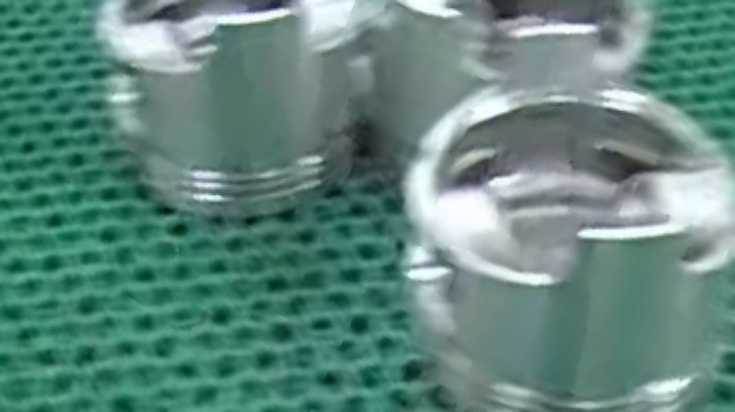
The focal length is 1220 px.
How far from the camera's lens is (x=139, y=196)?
1.357ft

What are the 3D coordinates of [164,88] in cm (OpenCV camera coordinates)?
(-6.7, -3.9, 39.7)

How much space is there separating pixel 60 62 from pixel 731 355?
0.895 feet

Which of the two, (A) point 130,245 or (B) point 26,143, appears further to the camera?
(B) point 26,143

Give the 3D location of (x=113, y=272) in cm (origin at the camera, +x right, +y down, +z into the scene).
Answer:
(-8.1, 2.2, 38.7)

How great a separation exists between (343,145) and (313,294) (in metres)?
0.056

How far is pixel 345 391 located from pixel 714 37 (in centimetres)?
22.5

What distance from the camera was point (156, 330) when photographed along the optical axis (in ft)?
1.211

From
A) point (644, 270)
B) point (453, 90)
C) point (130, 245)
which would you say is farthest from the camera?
point (130, 245)

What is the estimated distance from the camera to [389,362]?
14.19 inches

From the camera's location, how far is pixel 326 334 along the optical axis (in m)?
0.369

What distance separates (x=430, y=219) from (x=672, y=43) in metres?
0.191

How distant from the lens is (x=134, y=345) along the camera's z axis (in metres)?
0.364

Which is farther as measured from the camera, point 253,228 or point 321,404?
point 253,228

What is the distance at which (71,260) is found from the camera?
1.287ft

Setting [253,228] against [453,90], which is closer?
[453,90]

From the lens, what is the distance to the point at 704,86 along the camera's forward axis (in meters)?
0.458

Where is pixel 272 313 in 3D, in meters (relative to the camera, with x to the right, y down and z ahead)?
(-0.029, 0.033, 0.376)

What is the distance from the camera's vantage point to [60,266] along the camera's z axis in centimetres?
39.0

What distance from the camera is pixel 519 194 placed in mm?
371

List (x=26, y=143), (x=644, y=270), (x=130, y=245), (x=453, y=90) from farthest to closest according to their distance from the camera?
(x=26, y=143)
(x=130, y=245)
(x=453, y=90)
(x=644, y=270)

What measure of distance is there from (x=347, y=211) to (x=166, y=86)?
0.239 ft
